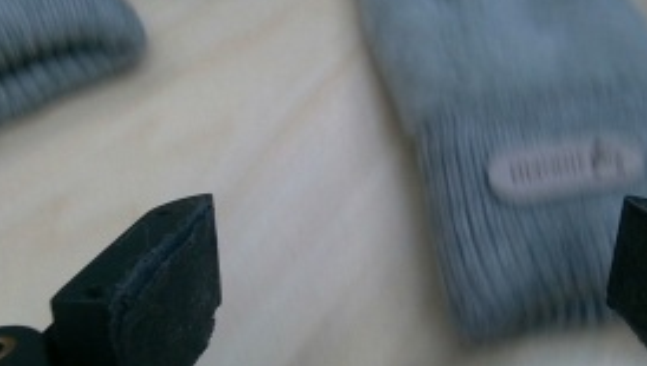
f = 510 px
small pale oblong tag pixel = <565, 166>
